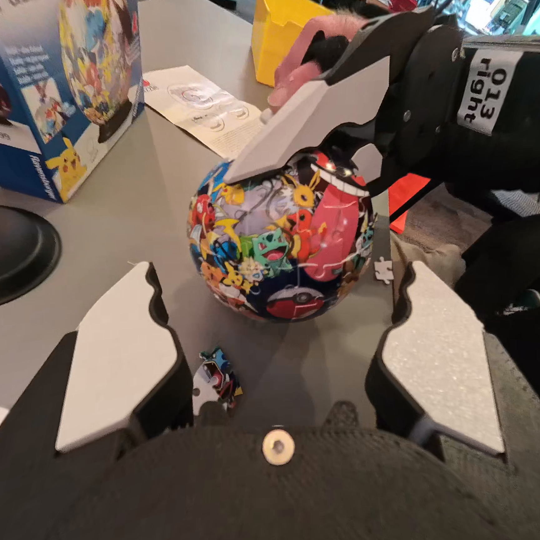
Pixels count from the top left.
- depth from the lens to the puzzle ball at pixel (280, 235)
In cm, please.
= 11.7
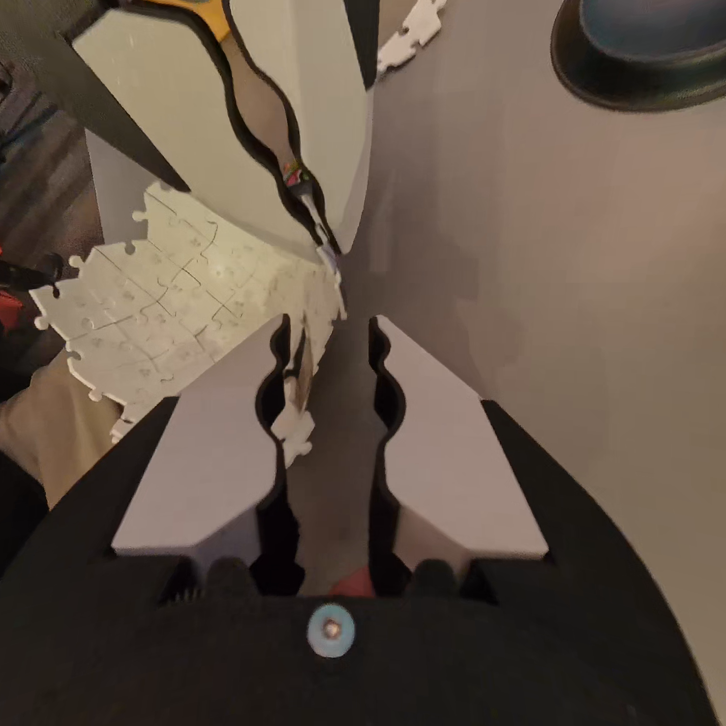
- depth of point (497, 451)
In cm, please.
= 8.3
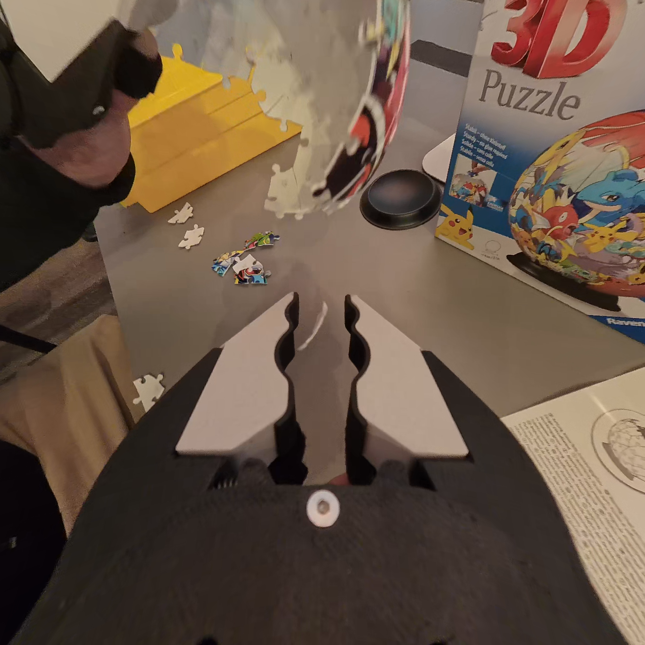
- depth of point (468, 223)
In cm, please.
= 24.0
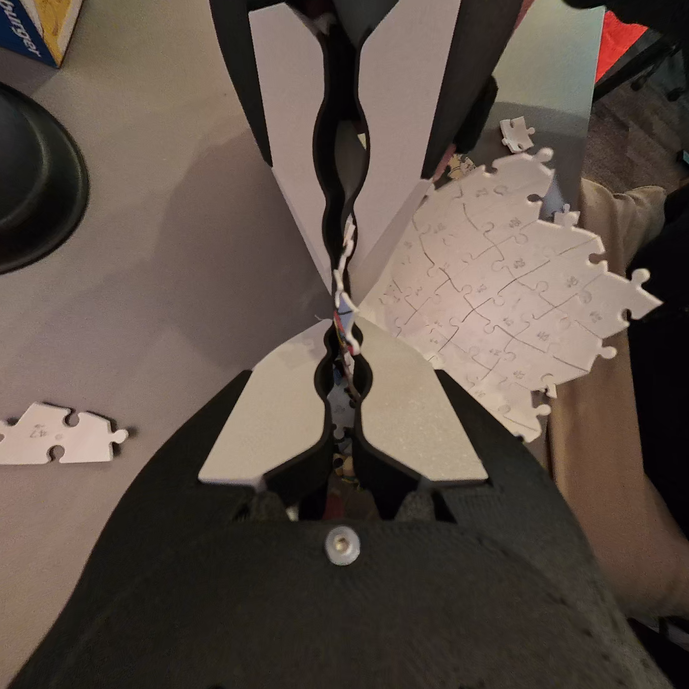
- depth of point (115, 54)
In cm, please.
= 14.5
